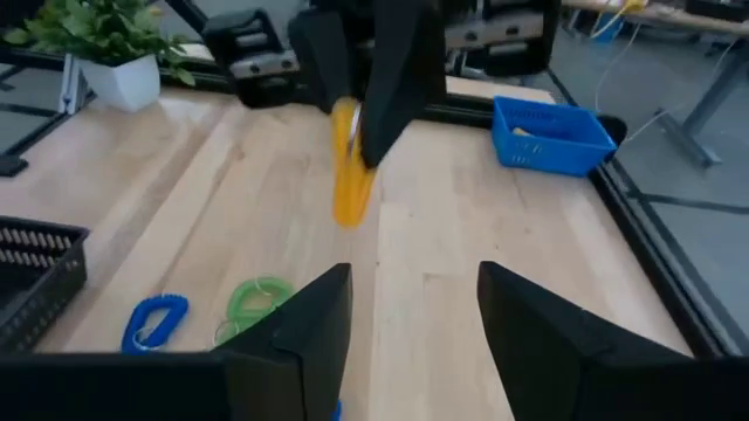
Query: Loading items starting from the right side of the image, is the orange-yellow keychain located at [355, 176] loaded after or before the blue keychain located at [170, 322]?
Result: Before.
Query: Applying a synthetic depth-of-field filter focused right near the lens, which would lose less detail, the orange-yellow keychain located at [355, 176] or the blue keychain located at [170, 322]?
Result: The orange-yellow keychain.
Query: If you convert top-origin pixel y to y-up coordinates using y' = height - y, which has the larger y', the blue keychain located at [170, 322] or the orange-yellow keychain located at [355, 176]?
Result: The orange-yellow keychain.
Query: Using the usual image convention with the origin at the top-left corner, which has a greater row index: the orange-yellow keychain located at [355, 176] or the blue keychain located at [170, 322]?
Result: The blue keychain.
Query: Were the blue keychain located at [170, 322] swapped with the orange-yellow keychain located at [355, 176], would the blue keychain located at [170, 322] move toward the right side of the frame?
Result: Yes.
